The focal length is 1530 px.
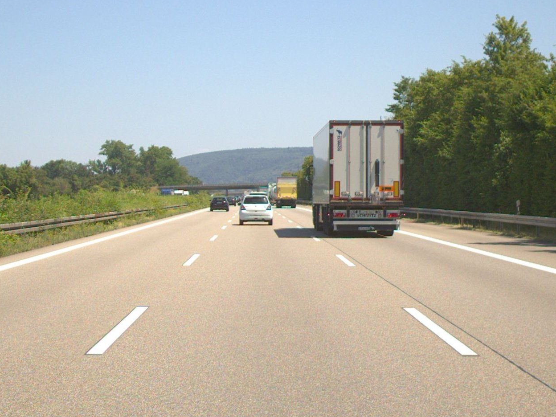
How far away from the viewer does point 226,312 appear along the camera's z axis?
761 inches

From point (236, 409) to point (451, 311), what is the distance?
920 centimetres

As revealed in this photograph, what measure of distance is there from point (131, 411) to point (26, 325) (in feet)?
22.9

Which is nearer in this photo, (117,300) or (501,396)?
(501,396)

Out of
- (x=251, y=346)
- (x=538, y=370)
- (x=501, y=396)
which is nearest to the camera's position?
(x=501, y=396)

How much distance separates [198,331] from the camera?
16775 millimetres

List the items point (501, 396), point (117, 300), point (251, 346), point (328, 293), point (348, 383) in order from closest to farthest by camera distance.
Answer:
point (501, 396) → point (348, 383) → point (251, 346) → point (117, 300) → point (328, 293)

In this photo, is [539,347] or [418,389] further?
[539,347]

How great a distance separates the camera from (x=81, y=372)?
1279 centimetres

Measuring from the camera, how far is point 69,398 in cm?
1135

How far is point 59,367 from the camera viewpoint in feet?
43.3

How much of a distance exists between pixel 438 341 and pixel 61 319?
4.90 metres

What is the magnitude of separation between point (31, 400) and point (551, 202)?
5375cm

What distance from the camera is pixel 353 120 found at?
170 ft

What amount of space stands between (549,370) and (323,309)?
22.8 feet

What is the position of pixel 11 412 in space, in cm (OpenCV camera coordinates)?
(-184, 139, 1050)

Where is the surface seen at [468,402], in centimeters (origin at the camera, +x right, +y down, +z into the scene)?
(139, 141, 1118)

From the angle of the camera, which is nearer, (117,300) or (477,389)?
(477,389)

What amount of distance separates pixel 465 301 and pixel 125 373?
9.55m

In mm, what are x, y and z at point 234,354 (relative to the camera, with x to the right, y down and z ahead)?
(-418, 1398, 14660)

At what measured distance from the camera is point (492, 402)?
1120 centimetres

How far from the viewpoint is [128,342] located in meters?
15.5

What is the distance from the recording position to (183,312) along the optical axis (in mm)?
19194
